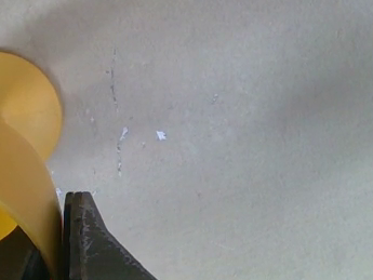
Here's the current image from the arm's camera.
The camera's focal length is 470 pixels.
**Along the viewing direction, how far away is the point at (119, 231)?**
It's roughly 0.291 m from the lens.

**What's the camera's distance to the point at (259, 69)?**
It's roughly 0.274 m from the lens.

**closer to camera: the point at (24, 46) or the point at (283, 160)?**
The point at (24, 46) is nearer the lens.

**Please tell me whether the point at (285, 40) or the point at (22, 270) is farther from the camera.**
Farther: the point at (285, 40)

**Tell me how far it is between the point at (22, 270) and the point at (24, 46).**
I get 0.186 m.

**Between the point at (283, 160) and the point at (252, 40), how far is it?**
Close to 0.076 m.

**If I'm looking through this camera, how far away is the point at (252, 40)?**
About 0.268 m.

